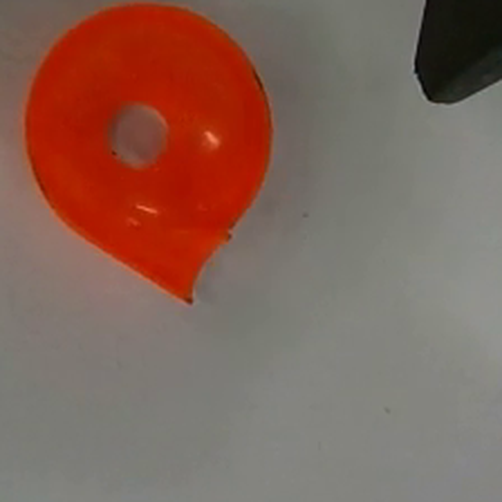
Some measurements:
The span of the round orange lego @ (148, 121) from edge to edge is 5 centimeters.
